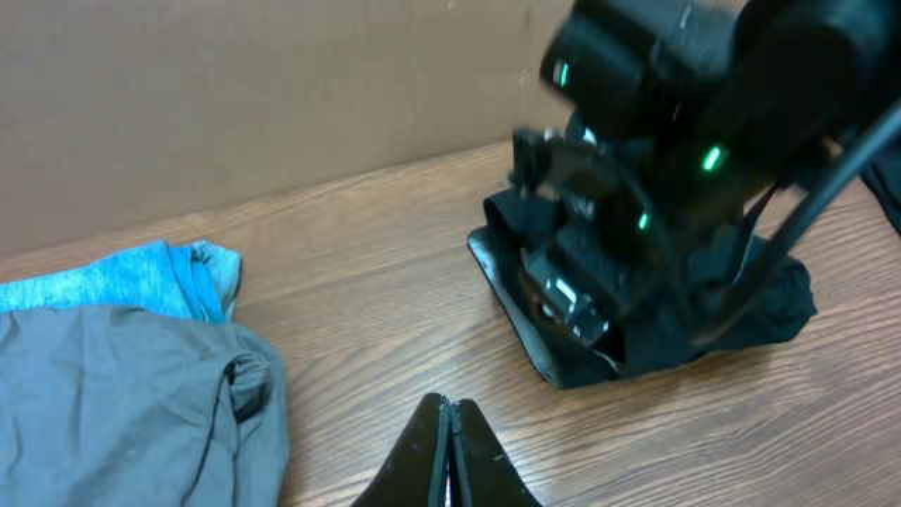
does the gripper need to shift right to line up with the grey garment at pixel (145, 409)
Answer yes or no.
no
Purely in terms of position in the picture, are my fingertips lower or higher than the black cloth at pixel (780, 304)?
The fingertips are lower in the picture.
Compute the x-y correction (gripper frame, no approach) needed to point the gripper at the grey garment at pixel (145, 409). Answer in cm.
Move the gripper 19.7 cm to the left and 14.5 cm down.
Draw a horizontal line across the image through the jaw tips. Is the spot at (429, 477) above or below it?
The spot at (429, 477) appears below the jaw tips in the image.
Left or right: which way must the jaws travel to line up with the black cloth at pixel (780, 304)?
That's right.
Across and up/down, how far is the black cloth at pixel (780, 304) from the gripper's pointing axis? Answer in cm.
Aligning the claw with the black cloth at pixel (780, 304) in the gripper's frame takes 28.8 cm to the right and 14.2 cm down.
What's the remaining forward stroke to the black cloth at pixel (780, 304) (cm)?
That'd be 26.7 cm.
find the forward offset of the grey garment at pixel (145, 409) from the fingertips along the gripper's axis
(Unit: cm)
Still 14.7 cm.
